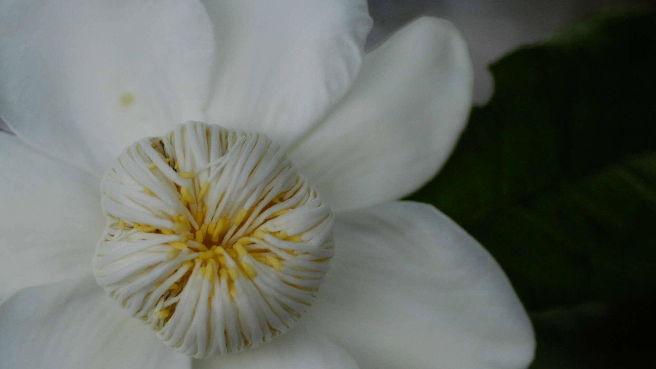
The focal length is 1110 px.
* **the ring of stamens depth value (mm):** 113
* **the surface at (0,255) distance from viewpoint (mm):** 118
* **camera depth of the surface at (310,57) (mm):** 119
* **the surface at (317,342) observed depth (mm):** 119
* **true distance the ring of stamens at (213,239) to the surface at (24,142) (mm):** 24
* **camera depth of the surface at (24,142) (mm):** 120
